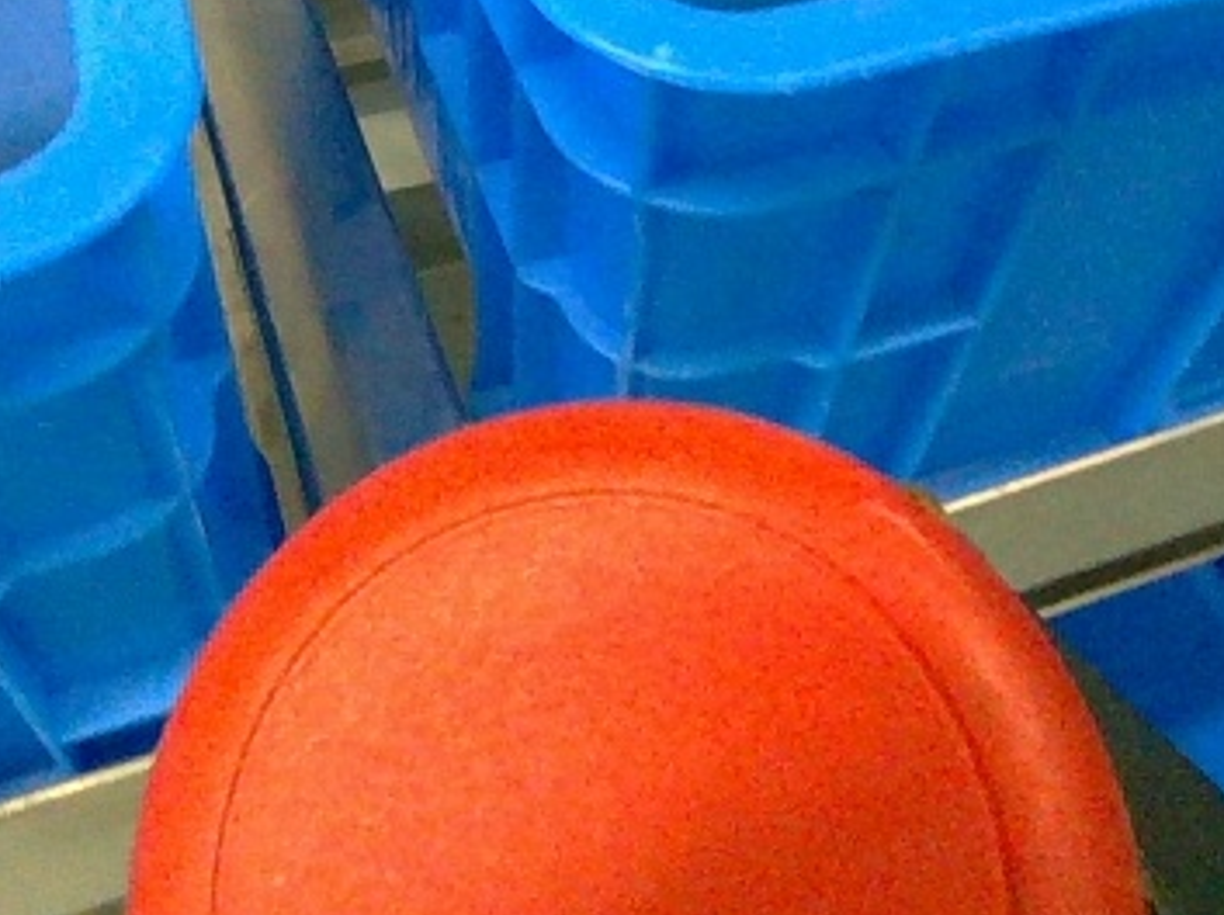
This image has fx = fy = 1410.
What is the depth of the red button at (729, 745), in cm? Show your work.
True size ~ 4.4 cm
Opposite edges: (164, 745), (1100, 745)
Size in pixels = 1100 - 164 = 936 px
Depth = focal length * true size / size in pixels = 1410 * 4.4 / 936 = 6.6 cm
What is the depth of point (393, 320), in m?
0.33
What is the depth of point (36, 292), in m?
0.17
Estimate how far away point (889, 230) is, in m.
0.21
